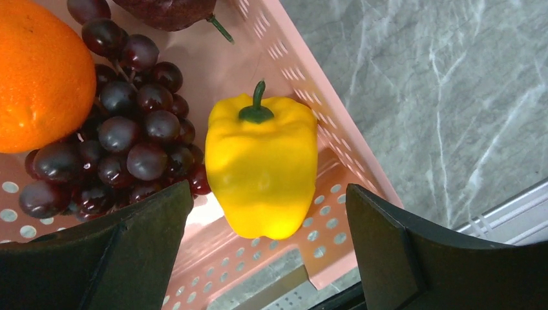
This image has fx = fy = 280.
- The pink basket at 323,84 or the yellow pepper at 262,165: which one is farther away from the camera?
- the yellow pepper
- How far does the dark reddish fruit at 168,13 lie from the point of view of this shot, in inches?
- 5.7 in
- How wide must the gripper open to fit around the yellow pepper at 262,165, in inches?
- 2.5 in
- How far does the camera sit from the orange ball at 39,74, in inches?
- 4.7 in
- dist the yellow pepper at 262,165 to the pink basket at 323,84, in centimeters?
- 5.5 cm
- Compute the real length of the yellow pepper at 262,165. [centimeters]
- 9.4 cm
